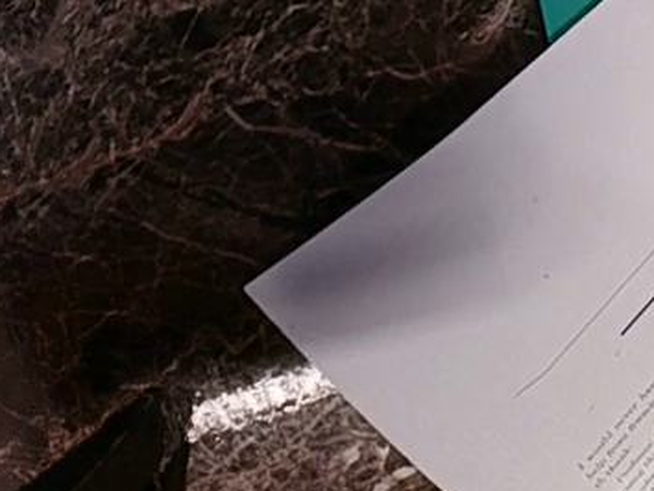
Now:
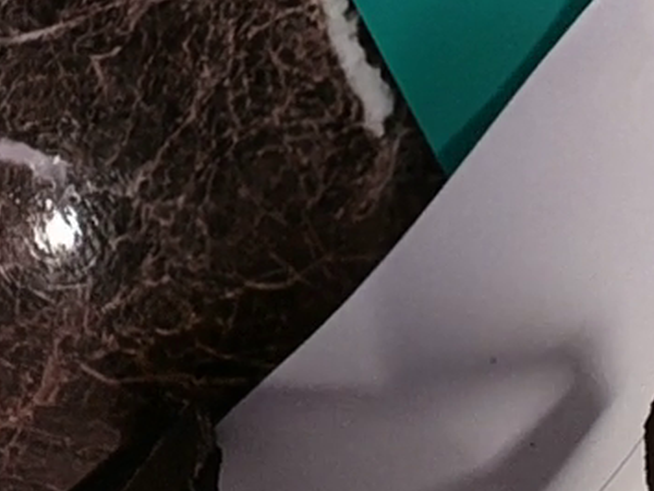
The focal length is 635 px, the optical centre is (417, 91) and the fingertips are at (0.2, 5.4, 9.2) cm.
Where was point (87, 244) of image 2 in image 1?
[268, 4]
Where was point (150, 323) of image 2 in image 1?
[300, 82]
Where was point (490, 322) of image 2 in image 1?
[542, 168]
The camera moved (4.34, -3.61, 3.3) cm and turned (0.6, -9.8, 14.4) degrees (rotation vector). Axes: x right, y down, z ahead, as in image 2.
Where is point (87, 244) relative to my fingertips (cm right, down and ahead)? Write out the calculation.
Same point in image 1: (268, 4)
Lens distortion: too large to triangulate
Depth ≈ 9.4 cm
Right of the camera ≈ -5.5 cm
Down from the camera ≈ 2.6 cm
From the fingertips = (right, down, depth) - fingertips = (-5.5, 2.6, 9.4) - (0.2, 5.4, 9.2) = (-5.7, -2.8, 0.2) cm
If I closed now, would that point be between the fingertips? no
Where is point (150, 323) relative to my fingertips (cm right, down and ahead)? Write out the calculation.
Same point in image 1: (300, 82)
Lens distortion: too large to triangulate
Depth ≈ 9.5 cm
Right of the camera ≈ -4.5 cm
Down from the camera ≈ 3.9 cm
From the fingertips = (right, down, depth) - fingertips = (-4.5, 3.9, 9.5) - (0.2, 5.4, 9.2) = (-4.7, -1.5, 0.3) cm
If I closed now, would that point be between the fingertips? maybe
